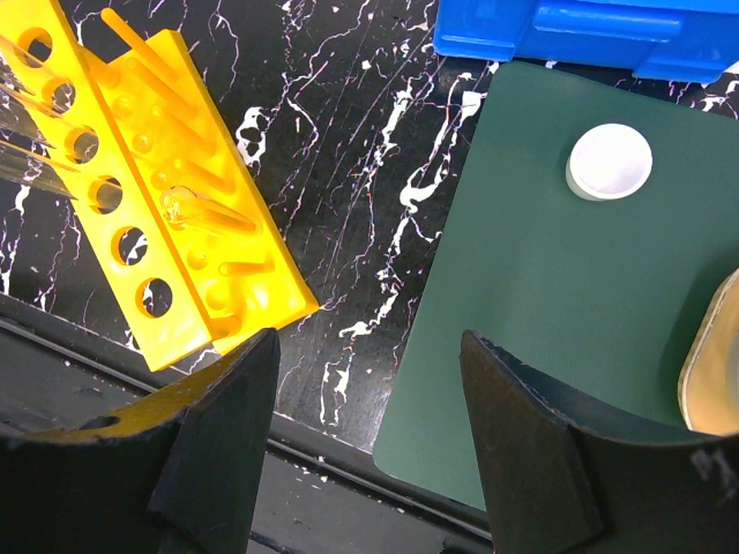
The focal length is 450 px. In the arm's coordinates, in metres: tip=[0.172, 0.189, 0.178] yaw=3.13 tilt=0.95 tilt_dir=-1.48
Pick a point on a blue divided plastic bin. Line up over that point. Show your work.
Blue divided plastic bin: pixel (663, 39)
Where the gripper would land: (406, 327)
Gap right in the image ≈ 0.146 m
Gap up in the image ≈ 0.157 m
Image right, in the arm's axes = (cos(yaw), sin(yaw)) = (cos(3.13), sin(3.13)) = (-1.000, 0.012)
Image up, in the arm's axes = (-sin(yaw), cos(yaw)) = (-0.012, -1.000)
Move = gap right × image right + gap up × image up = 0.146 × (-1.000, 0.012) + 0.157 × (-0.012, -1.000) = (-0.148, -0.155) m
Goal = tip + move = (0.172, 0.189) + (-0.148, -0.155) = (0.024, 0.034) m
Distance to move = √((-0.148)² + (-0.155)²) = 0.214 m
Lined up to begin with (within 0.02 m)? 0.214 ≥ 0.02, so no
